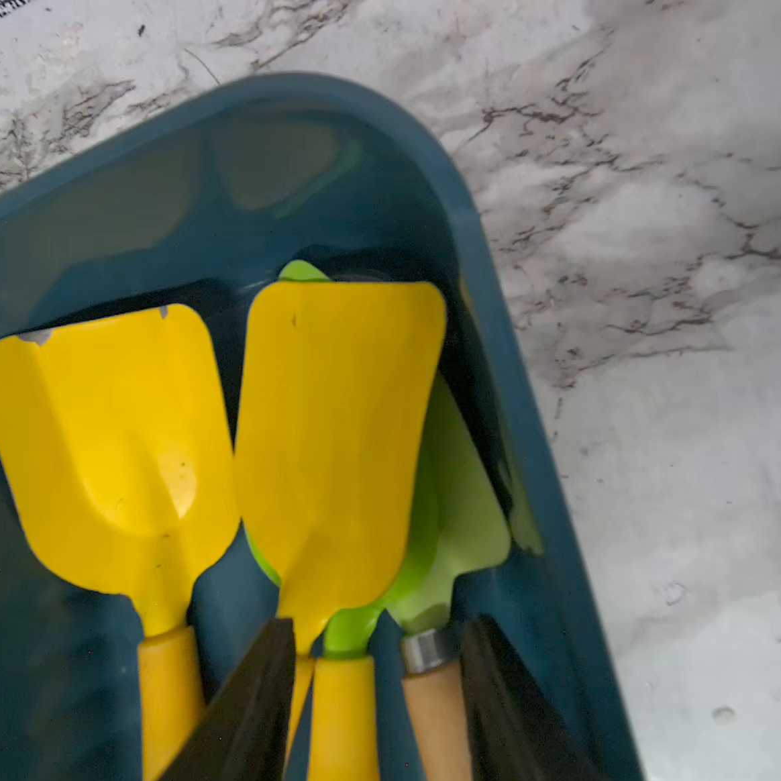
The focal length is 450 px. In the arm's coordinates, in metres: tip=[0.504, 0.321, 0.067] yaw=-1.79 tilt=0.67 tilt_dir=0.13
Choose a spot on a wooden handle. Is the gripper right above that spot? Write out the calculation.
Wooden handle: pixel (436, 725)
Going straight down, the gripper lands at: (408, 604)
Offset right in the picture ~ 0.008 m
Offset up in the picture ~ -0.026 m
Picture right, in the arm's axes = (cos(yaw), sin(yaw)) = (cos(-1.79), sin(-1.79)) = (-0.217, -0.976)
Picture up, in the arm's axes = (-sin(yaw), cos(yaw)) = (0.976, -0.217)
Move = offset right * picture right + offset up * picture up = 0.008 * (-0.217, -0.976) + (-0.026) * (0.976, -0.217) = (-0.027, -0.002) m
Target = tip + move = (0.504, 0.321) + (-0.027, -0.002) = (0.477, 0.319) m
Length of the move = sqrt((-0.027)**2 + (-0.002)**2) = 0.027 m
Lined up (within 0.02 m)? 0.027 >= 0.02, so no
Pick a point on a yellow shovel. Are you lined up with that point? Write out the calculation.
Yellow shovel: pixel (335, 447)
Going straight down, the gripper lands at: (408, 604)
Offset right in the picture ~ -0.015 m
Offset up in the picture ~ 0.040 m
Picture right, in the arm's axes = (cos(yaw), sin(yaw)) = (cos(-1.79), sin(-1.79)) = (-0.217, -0.976)
Picture up, in the arm's axes = (-sin(yaw), cos(yaw)) = (0.976, -0.217)
Move = offset right * picture right + offset up * picture up = -0.015 * (-0.217, -0.976) + 0.040 * (0.976, -0.217) = (0.042, 0.006) m
Target = tip + move = (0.504, 0.321) + (0.042, 0.006) = (0.546, 0.327) m
Length of the move = sqrt(0.042**2 + 0.006**2) = 0.042 m
Lined up (within 0.02 m)? 0.042 >= 0.02, so no
